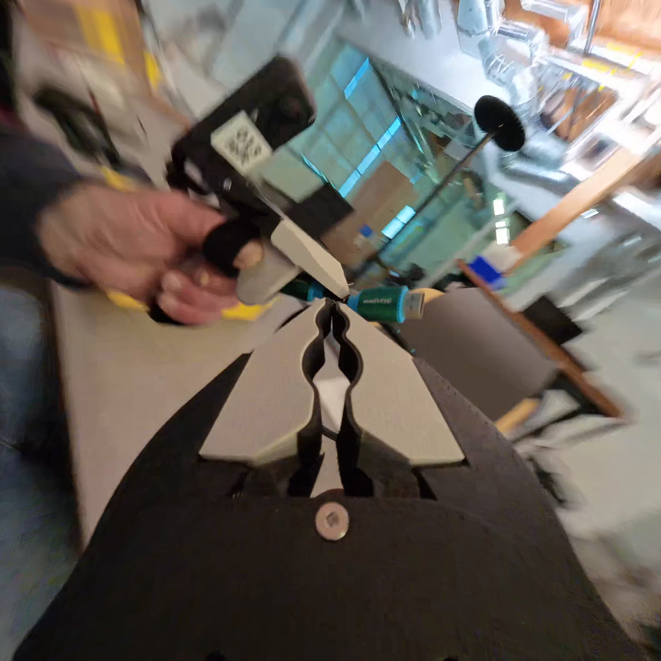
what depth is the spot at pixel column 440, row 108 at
Around 4.1 meters

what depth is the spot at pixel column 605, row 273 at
Around 3.4 meters

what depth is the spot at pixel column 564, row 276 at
Around 3.4 meters

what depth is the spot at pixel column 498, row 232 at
Around 4.1 meters

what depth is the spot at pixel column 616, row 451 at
Around 3.4 meters

